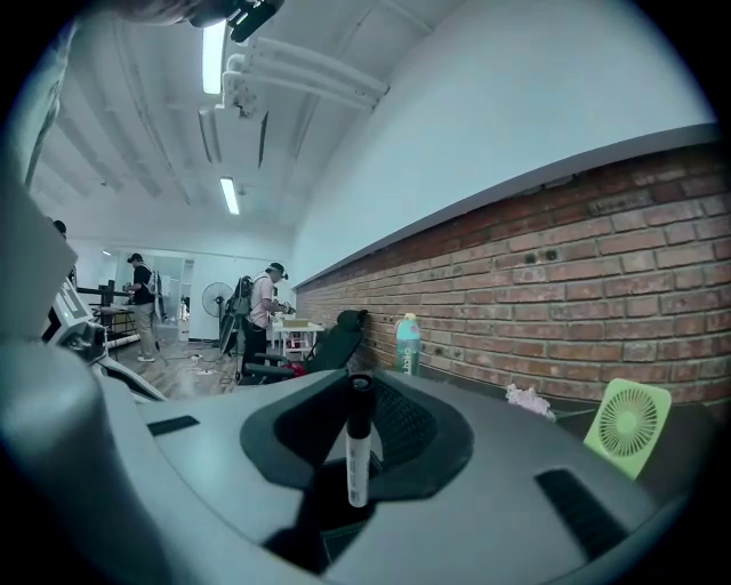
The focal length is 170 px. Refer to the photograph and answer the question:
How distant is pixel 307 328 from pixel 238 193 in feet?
9.850

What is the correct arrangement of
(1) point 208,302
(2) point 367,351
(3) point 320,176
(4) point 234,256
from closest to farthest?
(2) point 367,351 → (3) point 320,176 → (1) point 208,302 → (4) point 234,256

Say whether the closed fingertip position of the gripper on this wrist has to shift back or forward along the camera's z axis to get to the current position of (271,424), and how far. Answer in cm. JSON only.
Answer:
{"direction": "back", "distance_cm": 5.9}

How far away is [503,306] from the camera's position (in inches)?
20.50

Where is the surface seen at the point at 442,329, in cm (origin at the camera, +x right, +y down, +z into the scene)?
(36.4, 19.3, 74.0)

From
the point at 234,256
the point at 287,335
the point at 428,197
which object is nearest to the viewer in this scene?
the point at 428,197

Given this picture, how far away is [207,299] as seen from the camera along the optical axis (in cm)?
317.1

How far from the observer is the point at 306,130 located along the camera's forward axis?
1.702 metres

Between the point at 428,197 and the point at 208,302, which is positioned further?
the point at 208,302

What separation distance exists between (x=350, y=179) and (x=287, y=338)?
185.2 cm

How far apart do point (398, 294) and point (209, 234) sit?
16.009ft

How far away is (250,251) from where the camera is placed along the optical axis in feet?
12.846

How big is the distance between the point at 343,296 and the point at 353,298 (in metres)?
0.230

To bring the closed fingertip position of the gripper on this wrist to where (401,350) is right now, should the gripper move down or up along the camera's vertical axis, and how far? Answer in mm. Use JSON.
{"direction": "down", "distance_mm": 152}

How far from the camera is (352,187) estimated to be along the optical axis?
4.610ft

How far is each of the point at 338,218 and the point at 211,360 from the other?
3.200 meters

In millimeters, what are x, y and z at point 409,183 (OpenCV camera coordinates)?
(236, -535, 790)

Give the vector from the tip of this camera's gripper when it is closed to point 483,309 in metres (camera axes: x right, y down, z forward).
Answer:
(0.471, 0.029, 0.479)

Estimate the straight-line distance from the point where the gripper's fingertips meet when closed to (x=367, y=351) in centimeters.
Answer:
123.7

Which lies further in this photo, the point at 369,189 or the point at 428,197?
the point at 369,189

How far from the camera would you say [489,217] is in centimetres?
57.3

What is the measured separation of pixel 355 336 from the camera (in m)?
1.085

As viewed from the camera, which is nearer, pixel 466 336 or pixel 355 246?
pixel 466 336

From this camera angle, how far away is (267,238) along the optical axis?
4.149 meters

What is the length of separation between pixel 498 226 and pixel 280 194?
12.431 ft

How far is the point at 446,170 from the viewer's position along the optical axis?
59.9 centimetres

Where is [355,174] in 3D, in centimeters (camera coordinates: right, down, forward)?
(-6.8, -100.7, 136.8)
